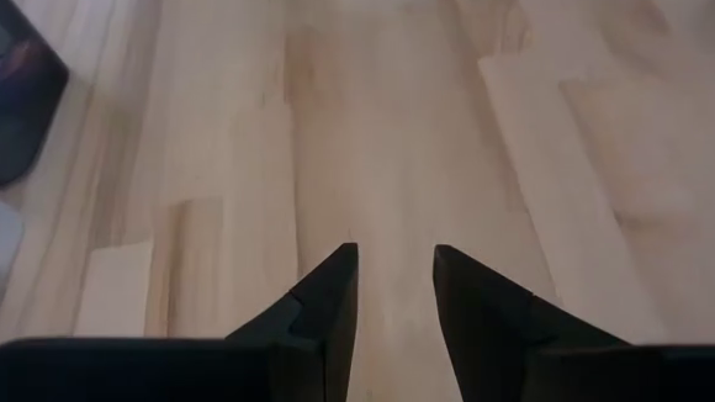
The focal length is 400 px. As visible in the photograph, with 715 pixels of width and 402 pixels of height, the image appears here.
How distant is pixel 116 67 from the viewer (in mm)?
327

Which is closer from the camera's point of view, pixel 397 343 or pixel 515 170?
pixel 397 343

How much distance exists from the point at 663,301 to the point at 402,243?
14.0 cm

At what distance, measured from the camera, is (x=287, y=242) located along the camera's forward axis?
24.4cm

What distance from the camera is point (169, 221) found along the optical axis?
0.851ft

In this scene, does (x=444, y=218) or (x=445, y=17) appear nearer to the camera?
(x=444, y=218)

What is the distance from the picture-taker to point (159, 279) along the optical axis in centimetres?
24.3

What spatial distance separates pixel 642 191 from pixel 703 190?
3.3 centimetres

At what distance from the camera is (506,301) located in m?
0.072

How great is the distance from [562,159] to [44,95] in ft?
1.219

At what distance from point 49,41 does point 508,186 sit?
1.314 feet

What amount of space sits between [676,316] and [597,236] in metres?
0.053

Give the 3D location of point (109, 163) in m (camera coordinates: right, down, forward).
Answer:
(-0.176, -0.027, 0.285)

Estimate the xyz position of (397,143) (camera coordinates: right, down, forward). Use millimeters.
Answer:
(27, -38, 265)

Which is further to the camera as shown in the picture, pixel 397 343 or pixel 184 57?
pixel 184 57

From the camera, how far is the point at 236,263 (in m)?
0.241

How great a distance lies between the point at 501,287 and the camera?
7.8cm

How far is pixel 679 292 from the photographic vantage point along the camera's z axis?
0.674 ft

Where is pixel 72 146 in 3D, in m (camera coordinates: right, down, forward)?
(-0.211, -0.041, 0.296)

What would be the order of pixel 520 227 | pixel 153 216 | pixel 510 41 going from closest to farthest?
pixel 520 227, pixel 153 216, pixel 510 41

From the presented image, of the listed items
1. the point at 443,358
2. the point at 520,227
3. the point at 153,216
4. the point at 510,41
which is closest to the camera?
the point at 443,358

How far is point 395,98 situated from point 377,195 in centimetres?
7.7

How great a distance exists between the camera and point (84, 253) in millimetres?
256
